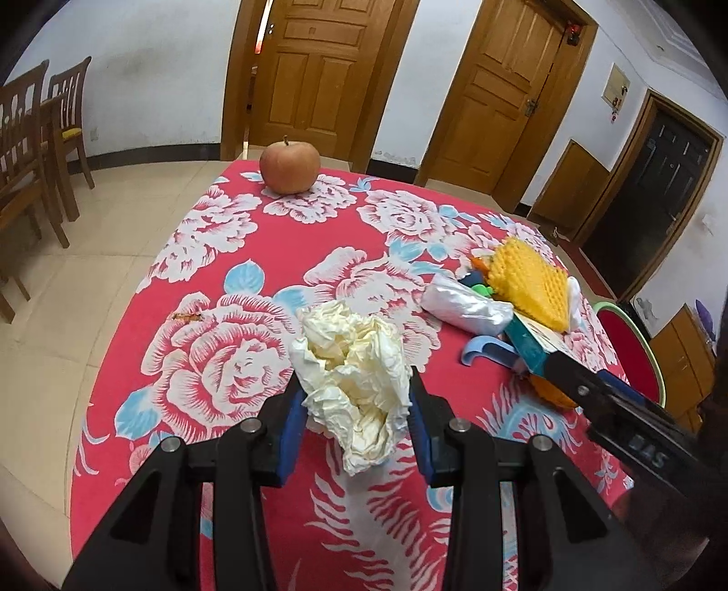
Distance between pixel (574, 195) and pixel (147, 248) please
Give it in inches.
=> 123.6 inches
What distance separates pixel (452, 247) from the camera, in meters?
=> 0.308 meters
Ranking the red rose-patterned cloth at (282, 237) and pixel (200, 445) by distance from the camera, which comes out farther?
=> The red rose-patterned cloth at (282, 237)
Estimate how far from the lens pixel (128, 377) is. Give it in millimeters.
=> 124 millimeters
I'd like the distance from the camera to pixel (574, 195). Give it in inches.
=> 74.8 inches
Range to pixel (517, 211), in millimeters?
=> 2089 millimeters
